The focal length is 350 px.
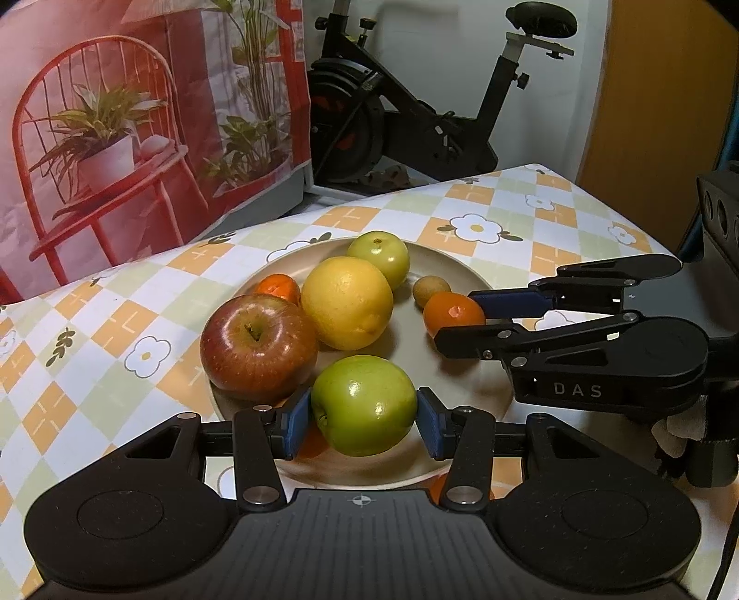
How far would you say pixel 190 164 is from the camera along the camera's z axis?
740 mm

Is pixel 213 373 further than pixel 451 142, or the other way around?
pixel 451 142

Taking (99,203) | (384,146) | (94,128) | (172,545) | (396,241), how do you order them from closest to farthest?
(172,545)
(396,241)
(94,128)
(99,203)
(384,146)

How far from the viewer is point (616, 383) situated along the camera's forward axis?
9.8 cm

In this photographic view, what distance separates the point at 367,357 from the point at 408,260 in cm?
12.3

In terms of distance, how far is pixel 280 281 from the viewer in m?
0.226

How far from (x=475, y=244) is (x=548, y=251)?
0.256 ft

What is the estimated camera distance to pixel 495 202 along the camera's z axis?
14.83 inches

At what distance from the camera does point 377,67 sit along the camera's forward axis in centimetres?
93.2

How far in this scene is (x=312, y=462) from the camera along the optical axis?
0.550 ft

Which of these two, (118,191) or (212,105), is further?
(212,105)

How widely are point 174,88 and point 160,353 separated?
720 mm

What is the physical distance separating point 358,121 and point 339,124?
0.074 metres

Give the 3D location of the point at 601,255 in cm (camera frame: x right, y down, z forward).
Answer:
(25.7, -6.1, 30.3)

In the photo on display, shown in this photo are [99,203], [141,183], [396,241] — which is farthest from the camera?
[141,183]

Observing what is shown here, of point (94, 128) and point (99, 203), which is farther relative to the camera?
point (99, 203)

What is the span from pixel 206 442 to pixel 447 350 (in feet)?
0.460

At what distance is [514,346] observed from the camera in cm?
14.7

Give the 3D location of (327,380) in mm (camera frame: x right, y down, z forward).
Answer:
(-14, 28, 138)

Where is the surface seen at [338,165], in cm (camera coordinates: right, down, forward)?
(-9.1, -57.0, 124.9)

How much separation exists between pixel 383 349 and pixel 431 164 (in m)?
1.060

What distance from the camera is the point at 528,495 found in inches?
2.18

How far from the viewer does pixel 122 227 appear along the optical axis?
0.628 meters
